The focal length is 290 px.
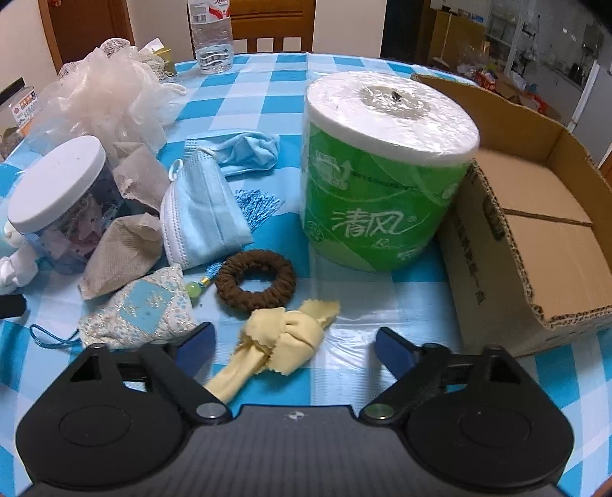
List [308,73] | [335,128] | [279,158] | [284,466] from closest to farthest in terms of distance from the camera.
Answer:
[284,466] → [335,128] → [279,158] → [308,73]

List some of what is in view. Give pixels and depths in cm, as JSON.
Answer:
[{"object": "knotted yellow cloth", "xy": [283, 337], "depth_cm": 13.3}, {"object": "cardboard box", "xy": [536, 229], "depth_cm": 19.2}]

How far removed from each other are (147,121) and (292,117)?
0.522ft

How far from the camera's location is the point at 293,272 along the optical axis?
0.550ft

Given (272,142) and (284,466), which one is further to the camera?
(272,142)

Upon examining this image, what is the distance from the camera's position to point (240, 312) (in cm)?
16.6

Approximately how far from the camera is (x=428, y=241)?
0.169m

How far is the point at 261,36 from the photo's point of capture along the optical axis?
0.646 m

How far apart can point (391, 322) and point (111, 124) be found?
26.8cm

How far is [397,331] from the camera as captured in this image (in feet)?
0.524

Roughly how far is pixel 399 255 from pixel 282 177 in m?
0.121

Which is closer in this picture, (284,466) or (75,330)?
(284,466)

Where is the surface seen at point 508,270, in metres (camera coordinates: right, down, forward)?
(0.100, 0.004, 0.108)

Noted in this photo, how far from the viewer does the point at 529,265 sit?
0.172m

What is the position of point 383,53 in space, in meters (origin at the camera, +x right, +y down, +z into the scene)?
(1.041, -2.507, 2.634)

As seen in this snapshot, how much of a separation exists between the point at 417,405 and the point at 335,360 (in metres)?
0.089

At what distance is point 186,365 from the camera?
11.3 centimetres

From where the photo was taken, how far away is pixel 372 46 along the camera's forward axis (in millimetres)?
1492
